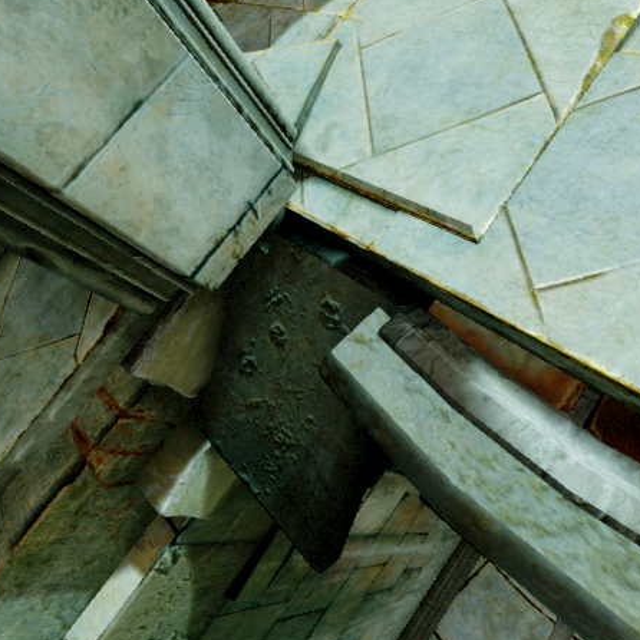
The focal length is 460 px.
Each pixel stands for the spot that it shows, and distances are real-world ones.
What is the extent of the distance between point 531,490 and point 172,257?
106cm

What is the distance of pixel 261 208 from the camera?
55.8 inches

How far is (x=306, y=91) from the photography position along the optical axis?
1654 mm

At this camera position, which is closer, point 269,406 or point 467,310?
point 467,310

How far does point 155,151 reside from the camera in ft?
3.66

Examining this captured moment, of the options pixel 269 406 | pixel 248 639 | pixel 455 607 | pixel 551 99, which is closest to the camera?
pixel 551 99

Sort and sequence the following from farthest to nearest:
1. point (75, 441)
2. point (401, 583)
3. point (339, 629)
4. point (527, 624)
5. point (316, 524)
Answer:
point (527, 624), point (401, 583), point (339, 629), point (75, 441), point (316, 524)

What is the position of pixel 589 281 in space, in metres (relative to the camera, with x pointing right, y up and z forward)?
(0.62, 0.09, 1.02)

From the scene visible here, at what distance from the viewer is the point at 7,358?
1.89 m

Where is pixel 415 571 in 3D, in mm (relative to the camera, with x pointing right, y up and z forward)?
(1335, -3385, 6638)

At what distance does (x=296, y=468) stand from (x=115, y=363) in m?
0.78

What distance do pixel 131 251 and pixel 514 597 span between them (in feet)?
28.0

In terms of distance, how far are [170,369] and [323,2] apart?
1.81m

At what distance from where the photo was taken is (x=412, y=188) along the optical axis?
1299 mm

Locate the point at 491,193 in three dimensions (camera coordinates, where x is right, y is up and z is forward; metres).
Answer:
(0.46, 0.34, 1.17)

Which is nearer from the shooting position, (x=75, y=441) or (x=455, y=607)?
(x=75, y=441)

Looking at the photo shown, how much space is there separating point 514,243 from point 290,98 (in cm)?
105

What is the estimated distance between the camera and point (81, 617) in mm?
2498

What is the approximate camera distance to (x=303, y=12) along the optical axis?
2015 millimetres

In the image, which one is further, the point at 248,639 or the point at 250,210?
the point at 248,639

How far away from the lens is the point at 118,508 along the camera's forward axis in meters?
2.31

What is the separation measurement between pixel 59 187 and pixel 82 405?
1.03 meters

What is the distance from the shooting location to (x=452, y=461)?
1.09 m
